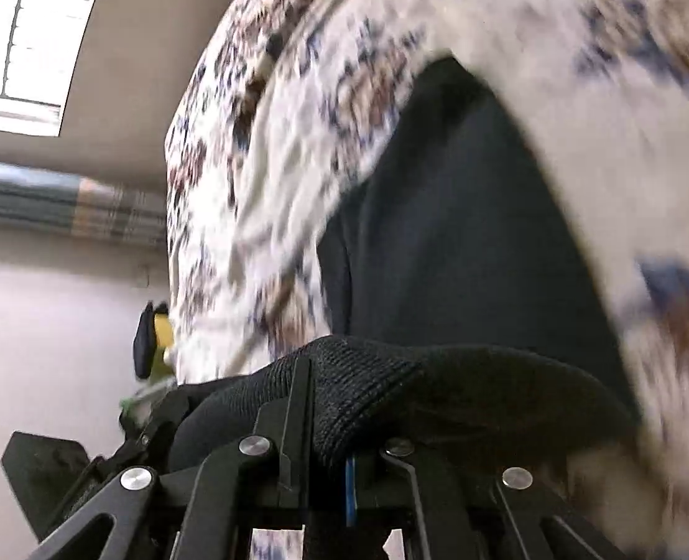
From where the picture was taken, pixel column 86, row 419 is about 1358 millimeters away.
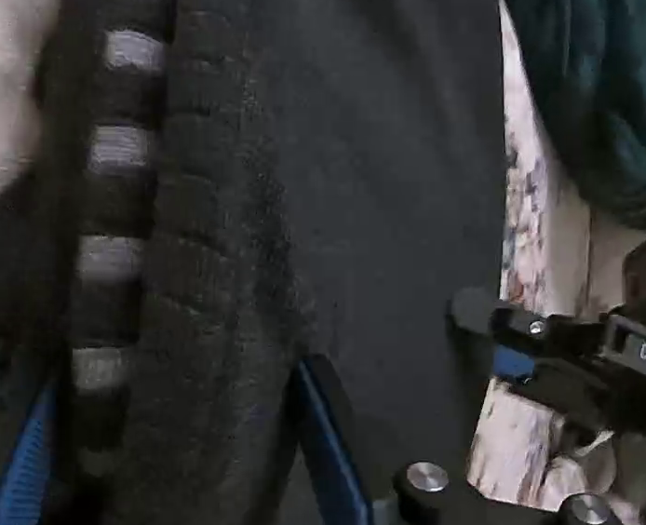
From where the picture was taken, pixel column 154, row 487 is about 92 millimeters away.
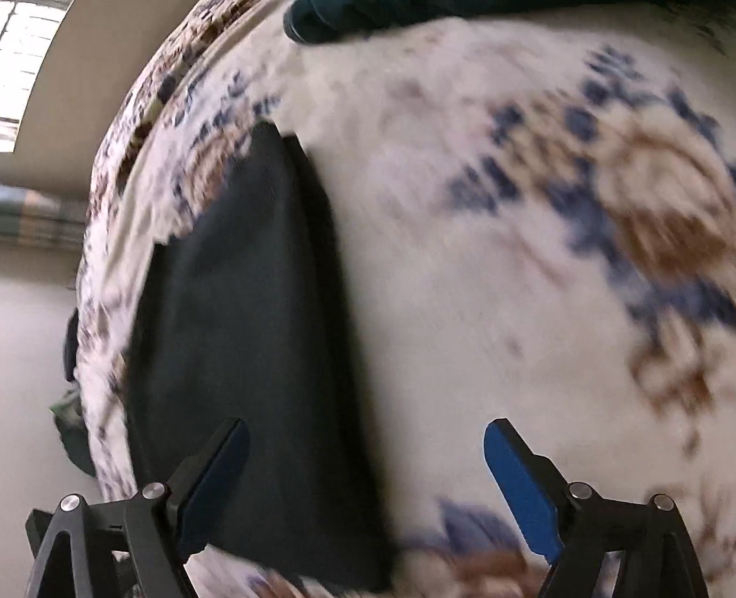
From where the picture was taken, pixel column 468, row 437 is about 166 millimeters away.
